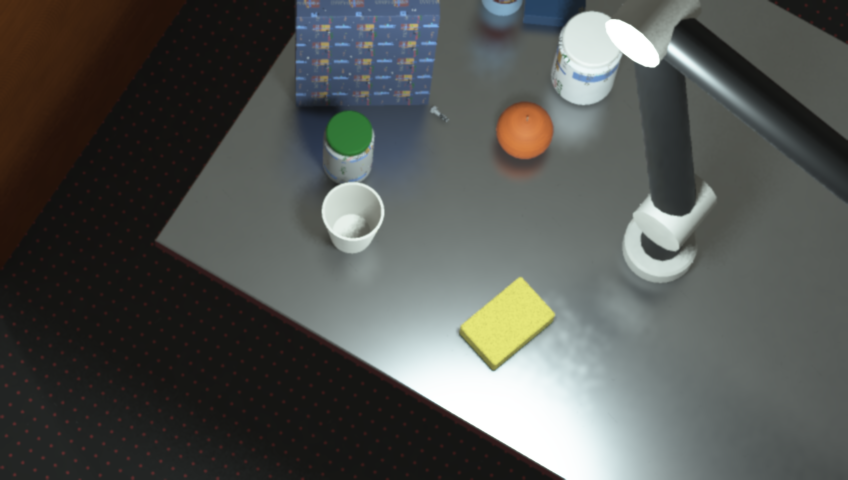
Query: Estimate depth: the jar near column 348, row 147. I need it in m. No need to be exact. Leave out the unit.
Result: 3.6
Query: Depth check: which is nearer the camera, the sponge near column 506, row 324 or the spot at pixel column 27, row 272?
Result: sponge near column 506, row 324
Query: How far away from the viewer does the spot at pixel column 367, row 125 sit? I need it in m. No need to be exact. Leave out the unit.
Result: 3.6
